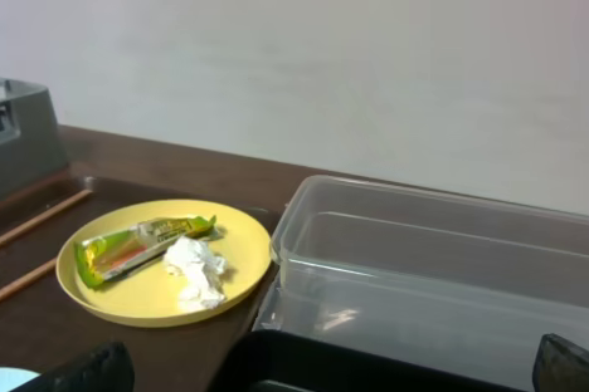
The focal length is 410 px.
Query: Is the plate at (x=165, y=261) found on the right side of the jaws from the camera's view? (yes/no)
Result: No
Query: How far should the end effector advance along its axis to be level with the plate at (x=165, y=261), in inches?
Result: 9.2
